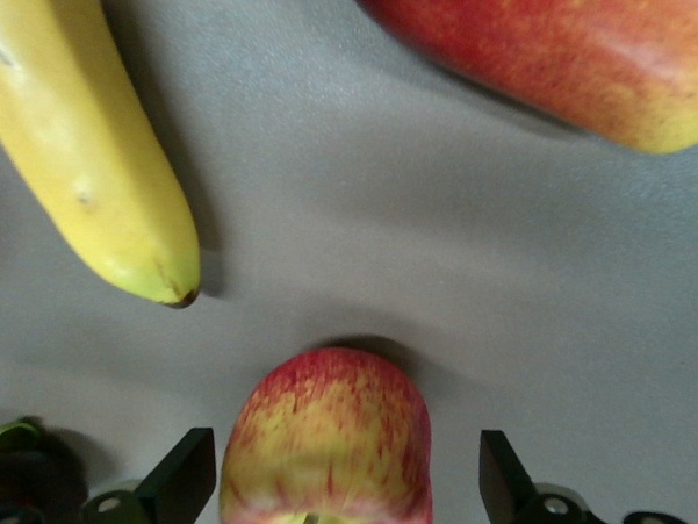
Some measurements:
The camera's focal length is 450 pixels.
What lateral and vertical jog brings the TCP onto the line toward the banana?
A. 7.2 centimeters right, then 10.6 centimeters down B. 7.2 centimeters left, then 10.6 centimeters down C. 7.2 centimeters left, then 10.6 centimeters up D. 7.2 centimeters right, then 10.6 centimeters up

C

In this image, how far are the gripper's fingertips from the apple at (326, 479)?
A. 7.3 centimeters B. 4.7 centimeters C. 3.0 centimeters

B

Report the depth value at the banana.
A. 12.4 centimeters B. 25.9 centimeters

A

